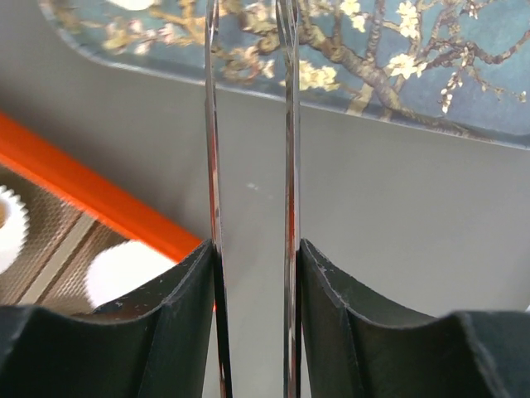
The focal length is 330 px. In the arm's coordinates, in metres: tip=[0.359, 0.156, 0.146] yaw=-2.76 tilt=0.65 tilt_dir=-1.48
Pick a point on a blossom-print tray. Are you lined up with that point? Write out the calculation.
Blossom-print tray: pixel (436, 65)
Going straight down, the gripper lands at: (225, 187)
Gap right in the image ~ 0.178 m
Gap up in the image ~ 0.100 m
Image right, in the arm's axes = (cos(yaw), sin(yaw)) = (cos(-2.76), sin(-2.76)) = (-0.928, -0.372)
Image up, in the arm's axes = (-sin(yaw), cos(yaw)) = (0.372, -0.928)
Move = gap right * image right + gap up * image up = 0.178 * (-0.928, -0.372) + 0.100 * (0.372, -0.928) = (-0.128, -0.159) m
Goal = tip + move = (0.359, 0.156) + (-0.128, -0.159) = (0.231, -0.003) m
Length of the move = sqrt((-0.128)**2 + (-0.159)**2) = 0.204 m
Lined up (within 0.02 m)? 0.204 >= 0.02, so no
